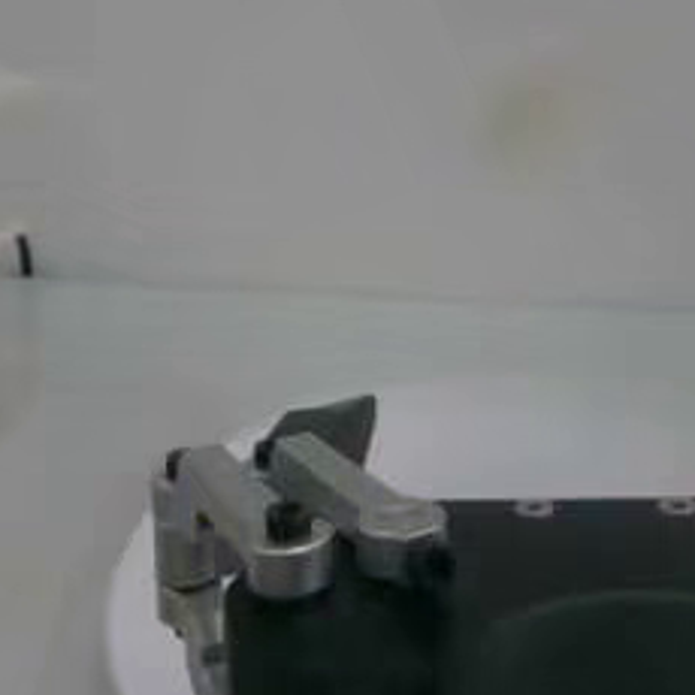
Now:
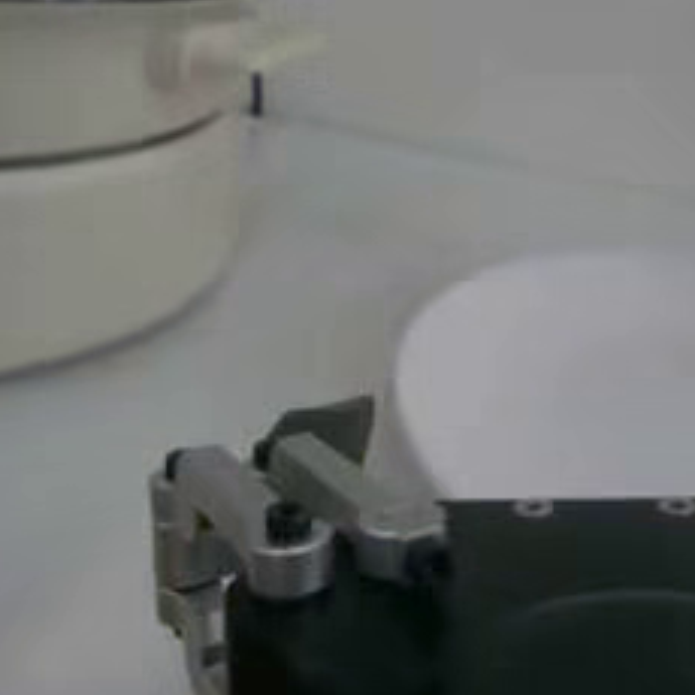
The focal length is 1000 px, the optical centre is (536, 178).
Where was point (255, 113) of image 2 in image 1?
[25, 273]
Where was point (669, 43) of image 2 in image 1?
[443, 151]
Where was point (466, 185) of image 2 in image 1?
[251, 323]
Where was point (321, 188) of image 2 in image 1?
[91, 350]
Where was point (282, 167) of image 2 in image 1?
[51, 332]
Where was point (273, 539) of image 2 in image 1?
on the gripper
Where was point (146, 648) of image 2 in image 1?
out of view
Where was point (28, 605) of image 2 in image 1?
out of view
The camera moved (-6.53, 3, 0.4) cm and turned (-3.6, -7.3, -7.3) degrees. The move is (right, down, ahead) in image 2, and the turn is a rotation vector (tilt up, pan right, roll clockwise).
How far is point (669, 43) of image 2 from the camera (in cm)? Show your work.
Same point in image 1: (443, 151)
Lens distortion: small
With the camera's turn undone = (443, 151) rotated by (3.6, 7.3, 7.3) degrees = (578, 85)
Disparity in x = 578 - 669 = -91 px
Pixels from centre = 578 - 536 = 42 px
Depth = (focal length × move right - pixels from centre × move ahead) / disparity = (1000 × (-6.53) - 42 × 0.4) / (-91) = (-6530 - 16.8) / (-91) = -6546.8 / (-91) = 71.9 cm
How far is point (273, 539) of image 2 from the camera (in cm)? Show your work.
Same point in image 1: it moves with the camera, so can't triangulate
Depth by eye ≈ 14.6 cm
